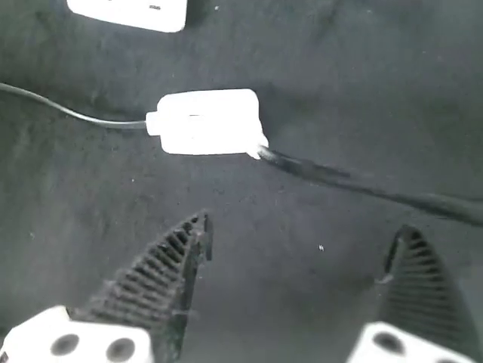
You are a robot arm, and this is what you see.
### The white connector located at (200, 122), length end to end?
5.9 cm.

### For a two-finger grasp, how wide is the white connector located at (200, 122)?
3.2 cm.

